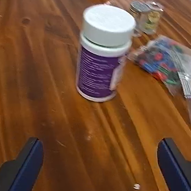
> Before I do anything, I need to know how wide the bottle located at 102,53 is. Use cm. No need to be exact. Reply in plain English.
About 4 cm.
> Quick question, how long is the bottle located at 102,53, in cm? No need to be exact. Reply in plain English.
Around 10 cm, longest side.
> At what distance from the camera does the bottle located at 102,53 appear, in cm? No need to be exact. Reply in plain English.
Somewhere near 19 cm.
